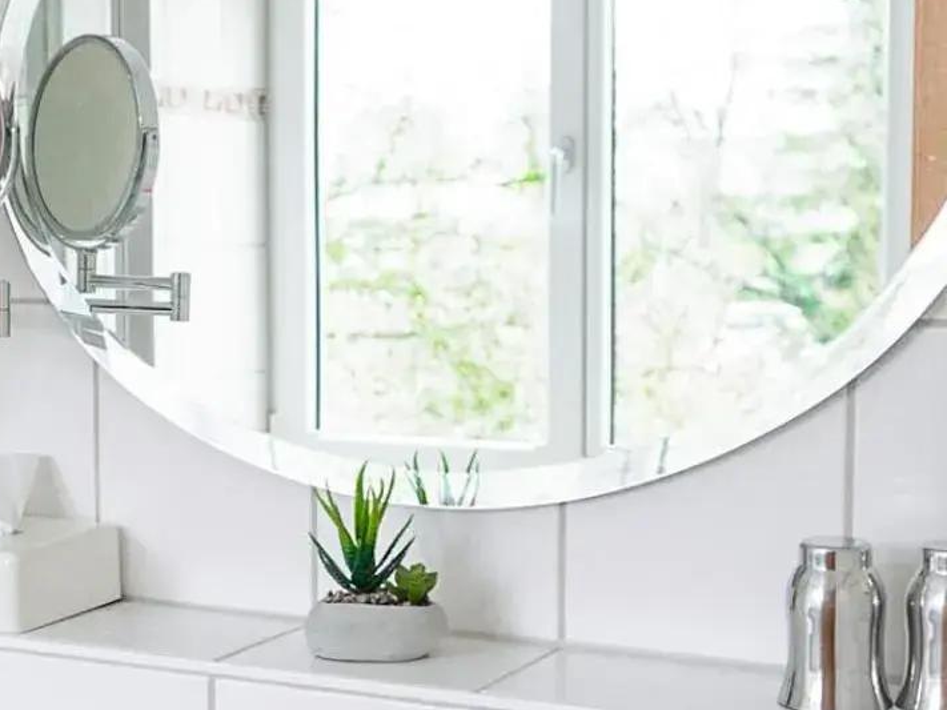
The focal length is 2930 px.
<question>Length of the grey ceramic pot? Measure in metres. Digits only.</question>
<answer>0.09</answer>
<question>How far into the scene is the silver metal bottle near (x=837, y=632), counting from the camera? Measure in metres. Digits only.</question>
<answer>1.76</answer>
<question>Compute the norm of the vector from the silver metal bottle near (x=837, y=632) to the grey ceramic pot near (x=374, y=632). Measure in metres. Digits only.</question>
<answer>0.30</answer>
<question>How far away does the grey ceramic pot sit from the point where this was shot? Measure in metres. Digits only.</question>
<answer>1.88</answer>
